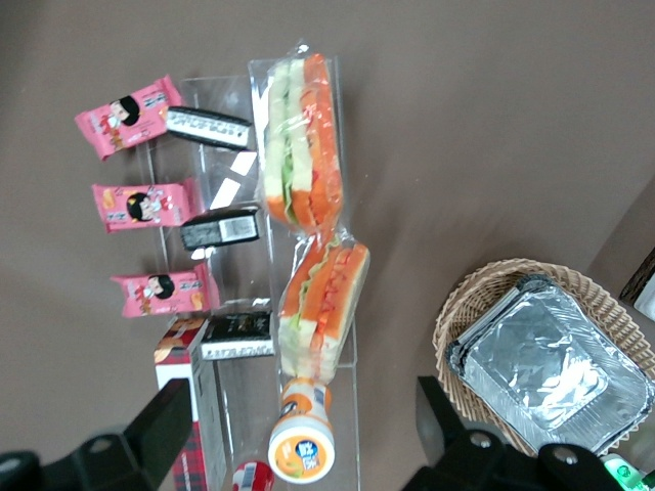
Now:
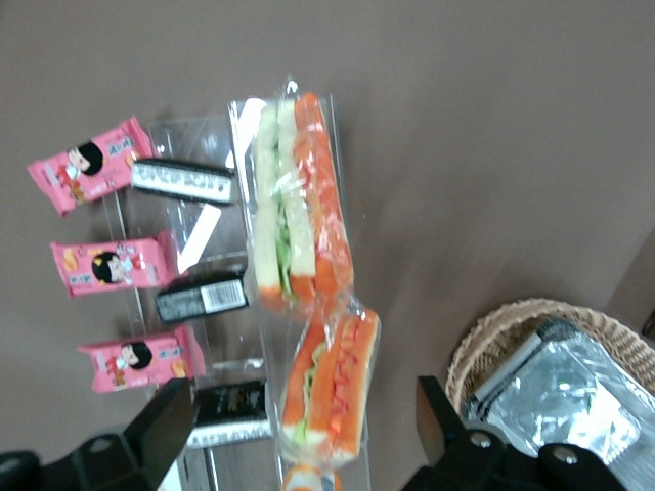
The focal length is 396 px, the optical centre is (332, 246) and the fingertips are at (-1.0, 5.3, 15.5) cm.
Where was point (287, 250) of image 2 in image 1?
[290, 172]
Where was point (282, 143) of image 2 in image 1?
[292, 92]
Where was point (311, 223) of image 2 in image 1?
[311, 153]
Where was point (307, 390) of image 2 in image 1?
[302, 294]
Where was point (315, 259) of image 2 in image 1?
[312, 180]
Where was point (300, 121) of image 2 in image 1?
[307, 75]
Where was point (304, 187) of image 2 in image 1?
[307, 126]
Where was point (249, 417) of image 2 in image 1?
[255, 337]
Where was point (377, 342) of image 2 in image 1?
[365, 267]
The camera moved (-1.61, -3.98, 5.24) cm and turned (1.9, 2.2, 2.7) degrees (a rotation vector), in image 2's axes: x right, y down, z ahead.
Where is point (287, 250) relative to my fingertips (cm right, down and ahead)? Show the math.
Same point in image 1: (290, 172)
Lens distortion: small
Without the rotation = (290, 172) rotated by (-1.9, -2.2, -2.7) degrees = (272, 188)
Parallax in y = 188 - 250 = -62 px
Pixels from centre = 188 - 246 = -58 px
Depth = (focal length * move down - pixels from centre * move ahead) / parallax = (396 * (-3.98) - (-58) * 5.24) / (-62) = (-1576.08 - (-303.92)) / (-62) = -1272.16 / (-62) = 20.5 cm
Right of the camera = (x - centre x) * depth / focal length = (287 - 332) * 20.5 / 396 = -2.3 cm
Down from the camera = (y - centre y) * depth / focal length = (250 - 246) * 20.5 / 396 = 0.2 cm
Offset = (right, down, depth) - fingertips = (-2.3, 0.2, 20.5) - (-1.0, 5.3, 15.5) = (-1.3, -5.1, 5.0) cm
Between the fingers? no
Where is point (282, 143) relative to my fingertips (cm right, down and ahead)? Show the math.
Same point in image 1: (292, 92)
Lens distortion: small
Without the rotation = (292, 92) rotated by (-1.9, -2.2, -2.7) degrees = (270, 109)
Parallax in y = 109 - 143 = -34 px
Pixels from centre = 109 - 246 = -137 px
Depth = (focal length * move down - pixels from centre * move ahead) / parallax = (396 * (-3.98) - (-137) * 5.24) / (-34) = (-1576.08 - (-717.88)) / (-34) = -858.2 / (-34) = 25.2 cm
Right of the camera = (x - centre x) * depth / focal length = (282 - 332) * 25.2 / 396 = -3.2 cm
Down from the camera = (y - centre y) * depth / focal length = (143 - 246) * 25.2 / 396 = -6.6 cm
Offset = (right, down, depth) - fingertips = (-3.2, -6.6, 25.2) - (-1.0, 5.3, 15.5) = (-2.2, -11.9, 9.7) cm
Between the fingers? no
